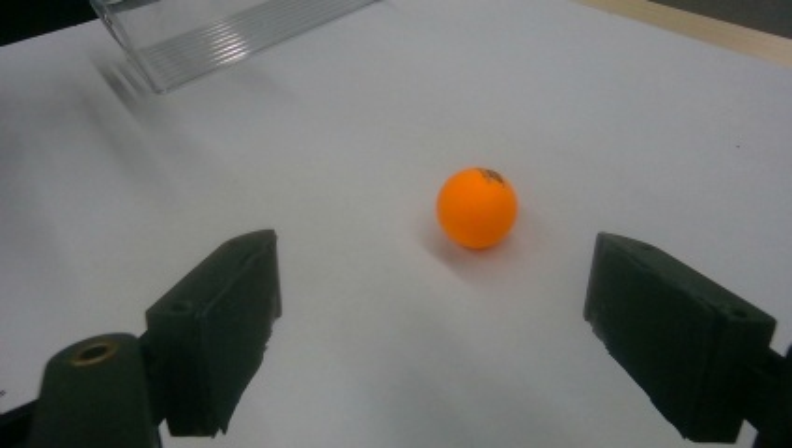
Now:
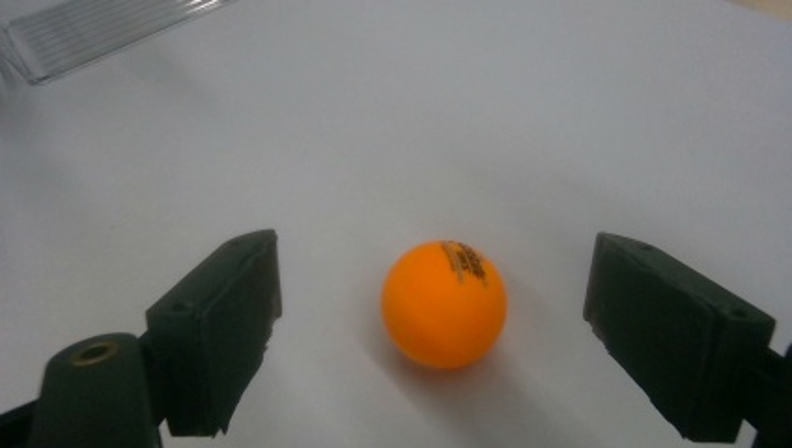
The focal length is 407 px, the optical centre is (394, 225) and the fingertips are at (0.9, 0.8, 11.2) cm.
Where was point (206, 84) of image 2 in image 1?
[288, 91]
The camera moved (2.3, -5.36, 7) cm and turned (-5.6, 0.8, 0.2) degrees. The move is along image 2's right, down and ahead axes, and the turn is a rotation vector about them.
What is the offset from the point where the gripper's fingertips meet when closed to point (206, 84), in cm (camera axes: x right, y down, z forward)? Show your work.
In image 1: (288, 91)
Lens distortion: small
Corrected for the turn = (288, 91) rotated by (5.6, -0.8, -0.2) degrees = (277, 45)
Parallax in x = 277 - 206 = 71 px
Pixels from centre = 277 - 394 = -117 px
Depth = (focal length × move right - pixels from centre × move ahead) / parallax = (407 × 2.3 - (-117) × 7) / 71 = (936.1 - (-819)) / 71 = 1755.1 / 71 = 24.7 cm
Right of the camera = (x - centre x) × depth / focal length = (206 - 394) × 24.7 / 407 = -11.4 cm
Down from the camera = (y - centre y) × depth / focal length = (84 - 225) × 24.7 / 407 = -8.6 cm
Offset = (right, down, depth) - fingertips = (-11.4, -8.6, 24.7) - (0.9, 0.8, 11.2) = (-12.3, -9.4, 13.5) cm
Would the fingertips close on that exact spot? no
